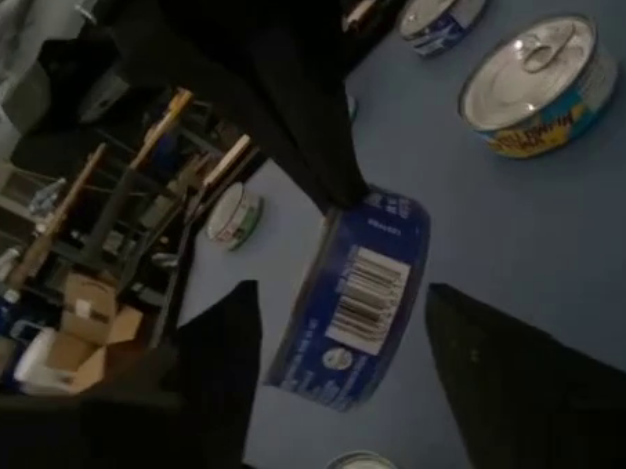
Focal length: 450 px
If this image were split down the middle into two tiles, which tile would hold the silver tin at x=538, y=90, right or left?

right

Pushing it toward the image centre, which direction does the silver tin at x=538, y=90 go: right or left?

left

